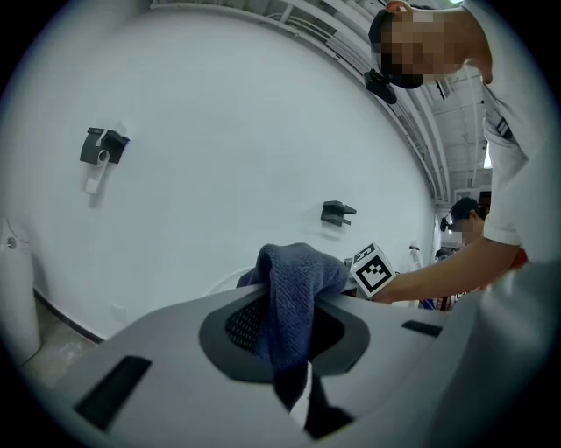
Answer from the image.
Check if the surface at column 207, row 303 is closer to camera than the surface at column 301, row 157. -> yes
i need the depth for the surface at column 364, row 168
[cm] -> 84.1 cm
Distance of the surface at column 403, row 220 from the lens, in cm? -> 124.5 cm
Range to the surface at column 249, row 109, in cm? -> 48.4 cm
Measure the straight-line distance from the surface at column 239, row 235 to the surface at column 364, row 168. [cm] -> 95.5 cm
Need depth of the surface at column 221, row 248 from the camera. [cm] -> 47.4 cm
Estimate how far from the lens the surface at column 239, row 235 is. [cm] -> 50.2 cm
